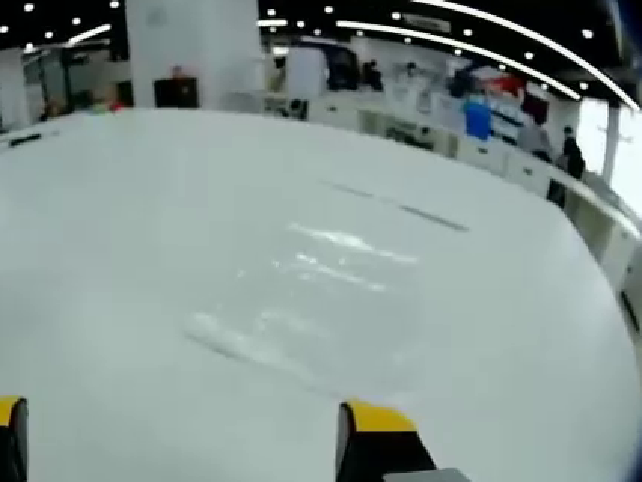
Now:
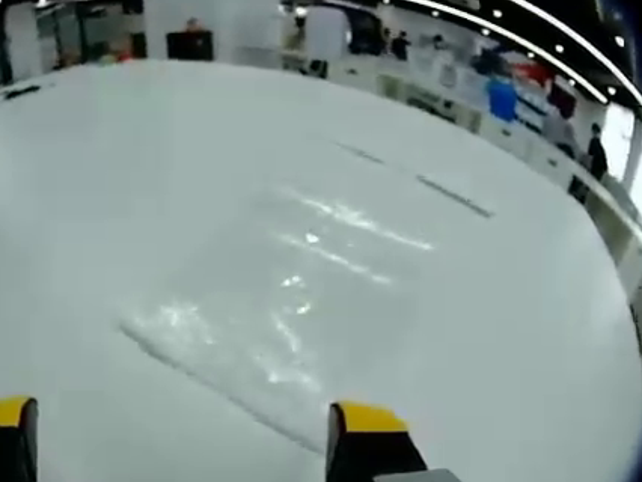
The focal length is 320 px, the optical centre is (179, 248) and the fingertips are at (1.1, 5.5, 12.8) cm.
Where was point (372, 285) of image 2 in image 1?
[374, 304]
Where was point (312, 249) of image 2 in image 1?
[317, 276]
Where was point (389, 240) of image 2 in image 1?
[384, 263]
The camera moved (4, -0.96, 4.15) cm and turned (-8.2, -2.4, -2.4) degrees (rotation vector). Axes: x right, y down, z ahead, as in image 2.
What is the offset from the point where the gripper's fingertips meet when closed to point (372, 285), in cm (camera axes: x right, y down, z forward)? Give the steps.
Match in image 1: (374, 304)
Lens distortion: too large to triangulate
Estimated depth ≈ 20.0 cm
Right of the camera ≈ 14.0 cm
Down from the camera ≈ 2.7 cm
Offset = (right, down, depth) - fingertips = (14.0, 2.7, 20.0) - (1.1, 5.5, 12.8) = (12.9, -2.8, 7.2) cm
Between the fingers? no
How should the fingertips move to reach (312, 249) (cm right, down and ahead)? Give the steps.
Match in image 1: (317, 276)
Lens distortion: too large to triangulate
Estimated depth ≈ 23.4 cm
Right of the camera ≈ 10.4 cm
Down from the camera ≈ 0.1 cm
Offset = (right, down, depth) - fingertips = (10.4, 0.1, 23.4) - (1.1, 5.5, 12.8) = (9.3, -5.4, 10.6) cm
Between the fingers? no
